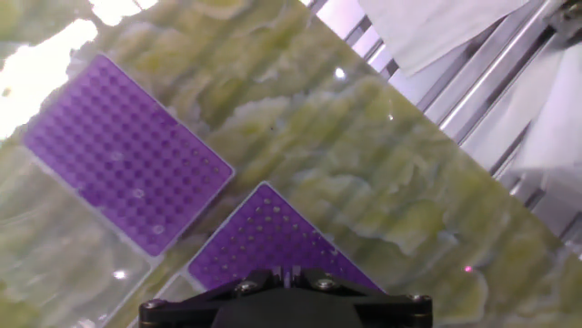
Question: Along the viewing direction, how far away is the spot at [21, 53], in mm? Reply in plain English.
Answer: The estimated depth of the spot at [21, 53] from the camera is 321 mm.

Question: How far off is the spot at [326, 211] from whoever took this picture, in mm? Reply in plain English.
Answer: The spot at [326, 211] sits 330 mm from the camera.

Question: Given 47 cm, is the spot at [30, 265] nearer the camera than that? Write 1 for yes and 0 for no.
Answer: 1

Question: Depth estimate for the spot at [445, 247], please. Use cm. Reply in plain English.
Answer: The estimated depth of the spot at [445, 247] from the camera is 33.4 cm.

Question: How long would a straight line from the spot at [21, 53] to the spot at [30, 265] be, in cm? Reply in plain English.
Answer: The spot at [21, 53] and the spot at [30, 265] are 16.5 cm apart.

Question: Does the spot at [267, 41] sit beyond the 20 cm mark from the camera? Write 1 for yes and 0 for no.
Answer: 1

